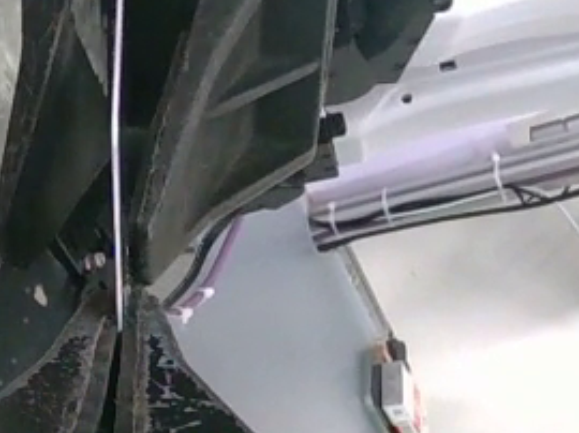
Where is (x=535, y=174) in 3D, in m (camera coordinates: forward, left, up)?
(0.805, -0.220, 0.038)

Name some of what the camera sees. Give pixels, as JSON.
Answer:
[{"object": "thin pale credit card", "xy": [116, 99]}]

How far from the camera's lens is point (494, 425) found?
113.2 cm

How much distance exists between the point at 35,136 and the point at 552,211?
0.96 m

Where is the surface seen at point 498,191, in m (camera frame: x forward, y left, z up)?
(0.811, -0.189, 0.023)

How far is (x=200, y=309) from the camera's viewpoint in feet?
1.97

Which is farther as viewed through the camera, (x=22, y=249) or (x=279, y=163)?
(x=279, y=163)

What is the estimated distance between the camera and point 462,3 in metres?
0.34

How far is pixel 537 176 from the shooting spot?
80.5 centimetres

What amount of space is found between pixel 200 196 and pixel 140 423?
0.09 metres

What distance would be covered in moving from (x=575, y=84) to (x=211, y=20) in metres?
0.32

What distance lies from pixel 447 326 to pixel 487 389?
0.10 meters

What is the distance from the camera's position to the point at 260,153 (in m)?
0.20

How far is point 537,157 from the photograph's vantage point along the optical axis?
81.4 cm

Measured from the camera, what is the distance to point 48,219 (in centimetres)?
16.6

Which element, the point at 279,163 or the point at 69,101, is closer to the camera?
the point at 69,101

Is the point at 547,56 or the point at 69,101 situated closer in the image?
the point at 69,101

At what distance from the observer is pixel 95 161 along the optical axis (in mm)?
188
